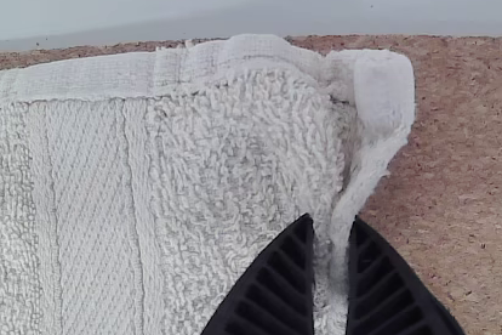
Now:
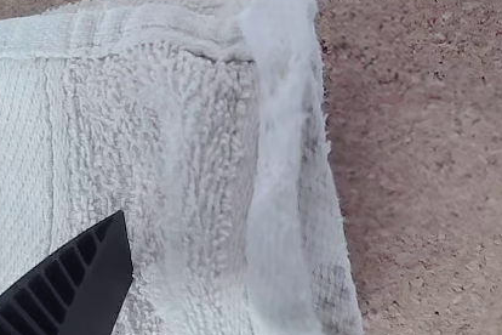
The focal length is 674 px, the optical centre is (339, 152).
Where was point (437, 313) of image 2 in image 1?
out of view
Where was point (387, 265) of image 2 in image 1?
out of view
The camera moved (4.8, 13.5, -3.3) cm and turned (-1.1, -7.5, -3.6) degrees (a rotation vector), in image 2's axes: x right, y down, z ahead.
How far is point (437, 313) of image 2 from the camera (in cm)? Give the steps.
Match in image 1: out of view, so can't triangulate
Estimated depth ~ 13.9 cm
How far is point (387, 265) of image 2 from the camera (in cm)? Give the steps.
Match in image 1: out of view, so can't triangulate
Estimated depth ~ 14.2 cm
